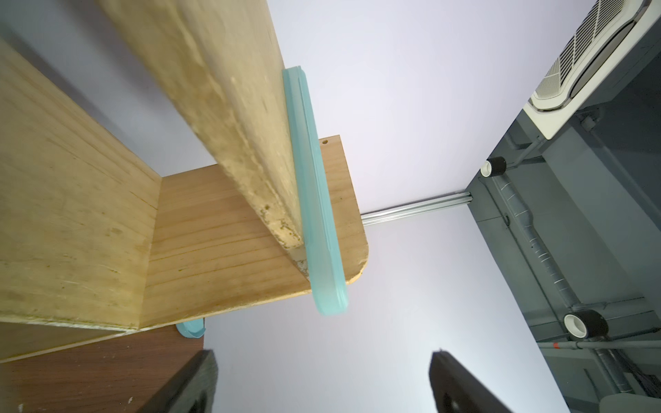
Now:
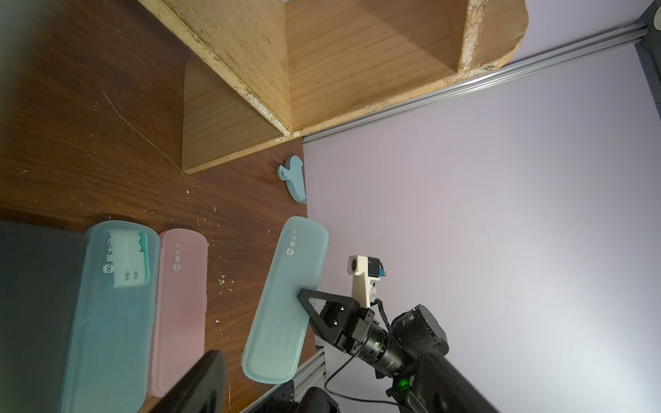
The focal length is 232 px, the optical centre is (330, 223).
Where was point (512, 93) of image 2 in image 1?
[396, 230]
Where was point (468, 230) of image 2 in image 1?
[374, 363]
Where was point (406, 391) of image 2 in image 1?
out of view
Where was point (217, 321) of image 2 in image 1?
out of view
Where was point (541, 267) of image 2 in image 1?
hidden
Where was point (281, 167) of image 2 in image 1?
hidden
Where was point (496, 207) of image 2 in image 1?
[396, 335]
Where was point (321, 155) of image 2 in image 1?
hidden
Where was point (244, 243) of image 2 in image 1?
out of view
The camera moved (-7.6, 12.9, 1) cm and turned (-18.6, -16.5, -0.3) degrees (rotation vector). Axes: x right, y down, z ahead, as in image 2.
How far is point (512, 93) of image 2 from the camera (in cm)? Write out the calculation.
In image 1: (396, 230)
Lens distortion: small, but non-square pixels can throw off triangulation
Depth by eye ≈ 65.9 cm
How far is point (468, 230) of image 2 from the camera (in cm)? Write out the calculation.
In image 1: (374, 363)
Lens distortion: small, but non-square pixels can throw off triangulation
Depth by eye ≈ 65.6 cm
